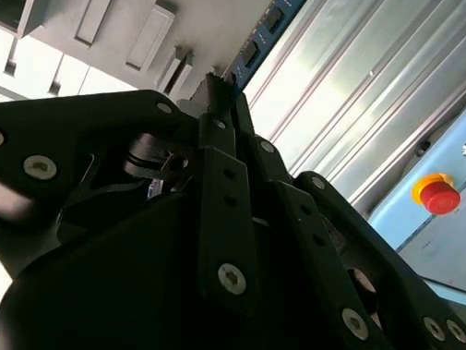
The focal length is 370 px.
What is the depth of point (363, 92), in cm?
32.1
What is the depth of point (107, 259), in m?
0.066
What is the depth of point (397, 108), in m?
0.329
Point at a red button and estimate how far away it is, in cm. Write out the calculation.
Position in the image: (440, 199)
Edges: (433, 183), (448, 212)
Size in the image = √((448 − 433)² + (212 − 183)²) = 33 px
True size ≈ 2.8 cm
Depth = focal length × true size / size in the image = 370 × 2.8 / 33 = 31.4 cm
